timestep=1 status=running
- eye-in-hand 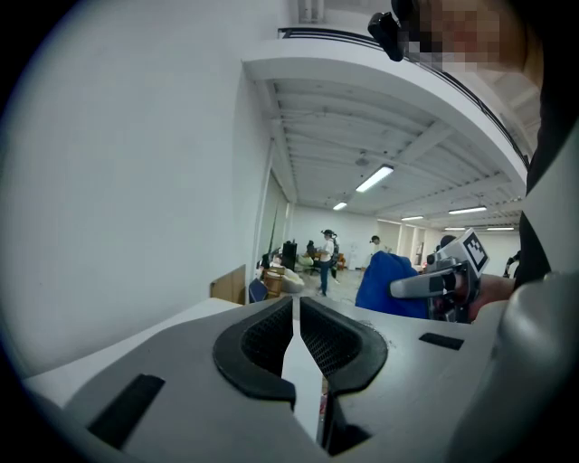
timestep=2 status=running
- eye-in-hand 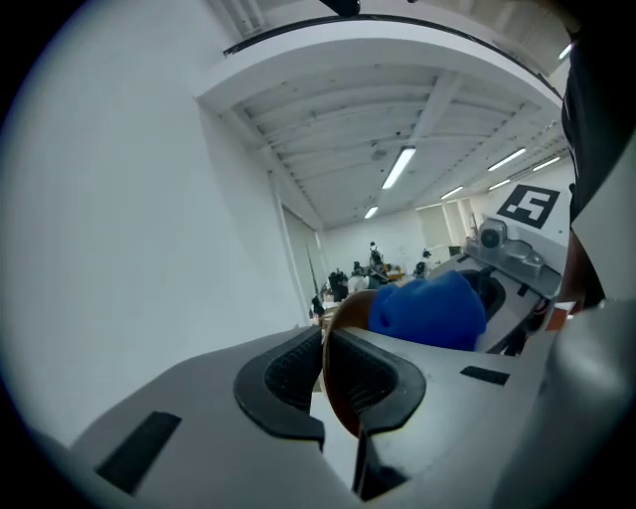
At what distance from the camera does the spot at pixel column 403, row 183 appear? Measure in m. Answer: Approx. 3.36 meters.
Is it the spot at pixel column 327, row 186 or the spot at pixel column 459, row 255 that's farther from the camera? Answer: The spot at pixel column 327, row 186.
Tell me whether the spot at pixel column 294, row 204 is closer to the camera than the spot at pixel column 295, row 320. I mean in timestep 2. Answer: No.
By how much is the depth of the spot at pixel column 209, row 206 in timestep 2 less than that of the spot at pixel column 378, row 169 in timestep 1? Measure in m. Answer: 1.17 meters.
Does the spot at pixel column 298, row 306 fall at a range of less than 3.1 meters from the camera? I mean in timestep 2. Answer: Yes.
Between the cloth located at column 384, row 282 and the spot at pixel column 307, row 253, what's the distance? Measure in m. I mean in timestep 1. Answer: Approx. 4.37 meters.
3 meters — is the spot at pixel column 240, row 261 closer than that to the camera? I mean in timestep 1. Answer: Yes.
